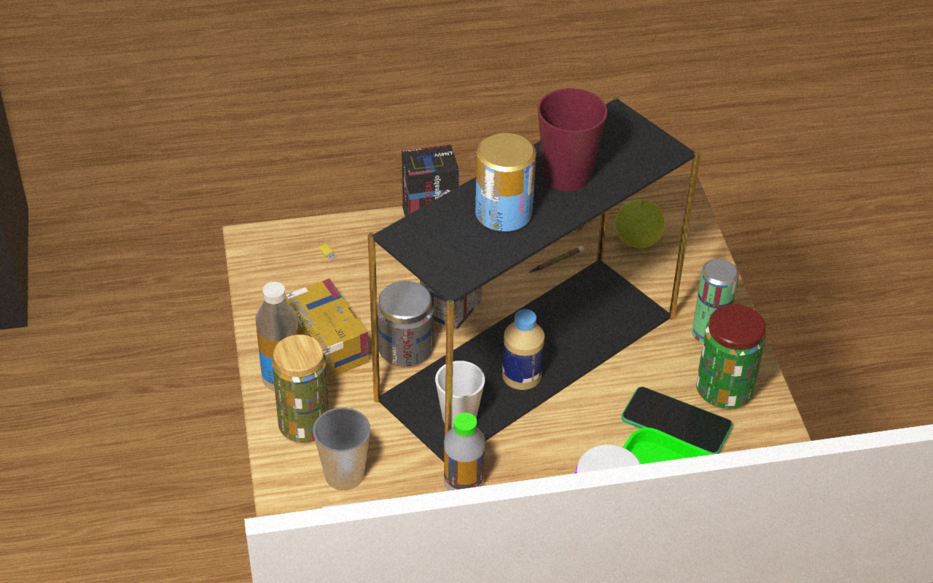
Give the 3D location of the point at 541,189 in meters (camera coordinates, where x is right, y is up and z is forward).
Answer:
(0.100, 0.135, 2.140)

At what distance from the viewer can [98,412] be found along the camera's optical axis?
11.337 feet

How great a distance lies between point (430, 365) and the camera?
7.688 ft

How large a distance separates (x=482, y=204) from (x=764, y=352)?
22.19 inches

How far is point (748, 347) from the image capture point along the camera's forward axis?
2.21m

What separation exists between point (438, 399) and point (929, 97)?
2429 millimetres

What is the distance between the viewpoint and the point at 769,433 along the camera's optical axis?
7.454ft

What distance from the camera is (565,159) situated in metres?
2.09

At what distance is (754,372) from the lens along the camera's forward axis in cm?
225.8

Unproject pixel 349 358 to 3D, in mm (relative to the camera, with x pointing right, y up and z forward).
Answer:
(-168, -97, 2324)

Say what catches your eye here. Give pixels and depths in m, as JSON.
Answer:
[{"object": "phone", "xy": [677, 420], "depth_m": 2.275}, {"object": "box", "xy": [331, 326], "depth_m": 2.313}]

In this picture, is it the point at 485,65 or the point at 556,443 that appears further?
the point at 485,65

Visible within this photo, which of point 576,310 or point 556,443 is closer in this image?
point 556,443

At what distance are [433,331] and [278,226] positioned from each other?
0.37 m

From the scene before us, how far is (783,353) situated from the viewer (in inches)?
142.13

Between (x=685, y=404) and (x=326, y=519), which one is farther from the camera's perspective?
(x=685, y=404)

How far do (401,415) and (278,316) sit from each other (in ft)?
0.74

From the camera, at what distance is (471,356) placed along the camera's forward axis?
235.7 centimetres
